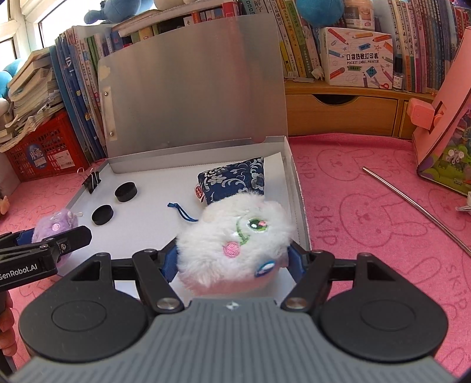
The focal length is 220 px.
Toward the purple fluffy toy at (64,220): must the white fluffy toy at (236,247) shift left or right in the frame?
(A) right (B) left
(B)
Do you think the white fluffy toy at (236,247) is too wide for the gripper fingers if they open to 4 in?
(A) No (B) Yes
(A)
